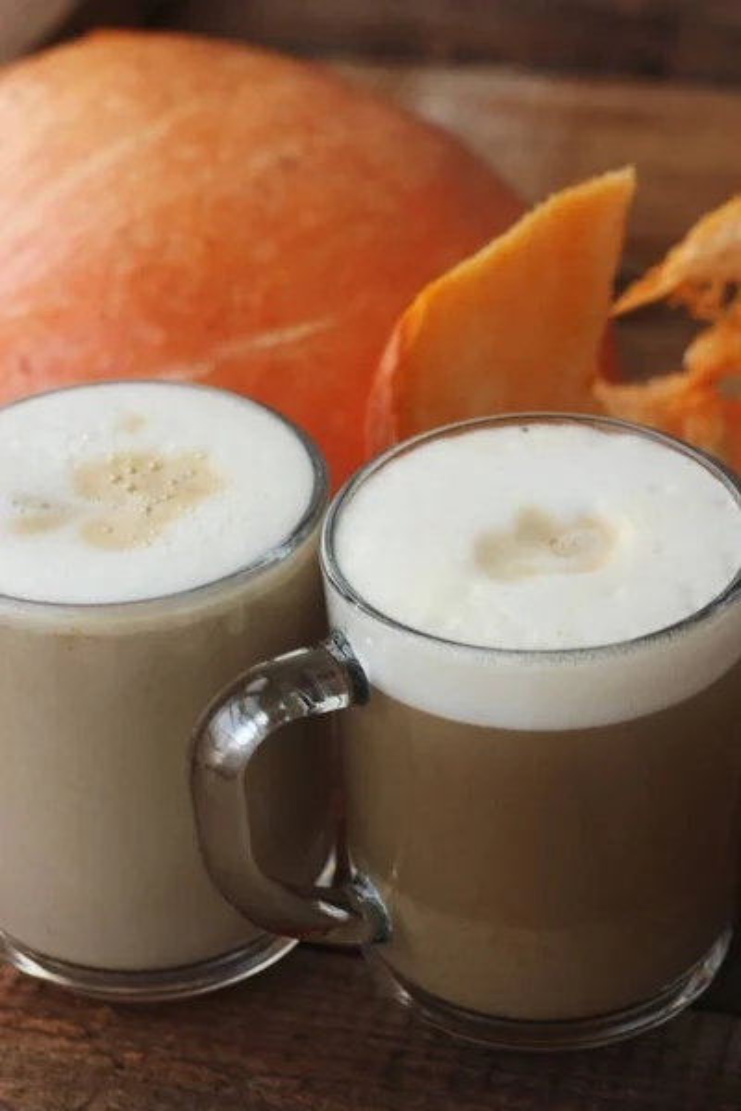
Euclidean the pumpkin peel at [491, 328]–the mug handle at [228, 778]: 15 centimeters
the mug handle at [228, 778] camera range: 52 centimeters
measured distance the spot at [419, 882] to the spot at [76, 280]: 19 centimeters
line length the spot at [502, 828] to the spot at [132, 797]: 8 centimeters
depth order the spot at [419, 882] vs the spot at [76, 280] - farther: the spot at [76, 280]
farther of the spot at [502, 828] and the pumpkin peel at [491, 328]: the pumpkin peel at [491, 328]
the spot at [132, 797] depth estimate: 54 centimeters
